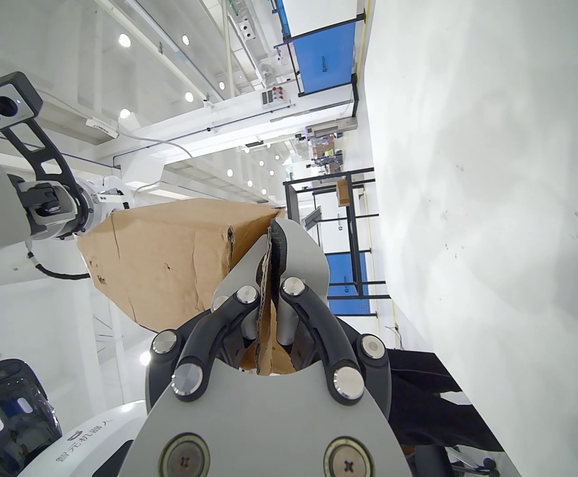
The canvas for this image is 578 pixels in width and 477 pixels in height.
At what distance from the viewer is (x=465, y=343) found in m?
0.223

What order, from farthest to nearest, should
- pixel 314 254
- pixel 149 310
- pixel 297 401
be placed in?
1. pixel 149 310
2. pixel 314 254
3. pixel 297 401

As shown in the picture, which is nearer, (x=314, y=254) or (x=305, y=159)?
(x=314, y=254)

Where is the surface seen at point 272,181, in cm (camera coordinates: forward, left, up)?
(585.3, 30.7, 134.0)

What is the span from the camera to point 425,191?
28.8cm

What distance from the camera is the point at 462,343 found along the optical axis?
22.8cm

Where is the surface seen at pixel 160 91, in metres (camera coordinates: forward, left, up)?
(3.779, 2.203, 2.535)

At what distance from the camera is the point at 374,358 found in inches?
2.50

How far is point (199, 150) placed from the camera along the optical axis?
3.630 m

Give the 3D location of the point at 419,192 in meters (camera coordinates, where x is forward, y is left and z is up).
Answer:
(0.307, -0.198, 0.057)

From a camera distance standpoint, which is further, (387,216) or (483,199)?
(387,216)

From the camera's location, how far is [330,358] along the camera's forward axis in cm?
6.0

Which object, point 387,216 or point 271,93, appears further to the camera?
point 271,93

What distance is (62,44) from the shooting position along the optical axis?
2482mm

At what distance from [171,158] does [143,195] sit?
0.772m

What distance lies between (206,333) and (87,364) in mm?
3644

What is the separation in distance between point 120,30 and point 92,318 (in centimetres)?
417.6

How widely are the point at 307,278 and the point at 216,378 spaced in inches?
2.12

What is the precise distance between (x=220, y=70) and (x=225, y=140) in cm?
211.6

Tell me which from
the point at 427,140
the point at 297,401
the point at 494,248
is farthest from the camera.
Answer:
the point at 427,140

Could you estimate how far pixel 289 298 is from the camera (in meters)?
0.081

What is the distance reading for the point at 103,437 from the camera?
0.251 meters

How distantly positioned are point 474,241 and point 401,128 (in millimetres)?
235
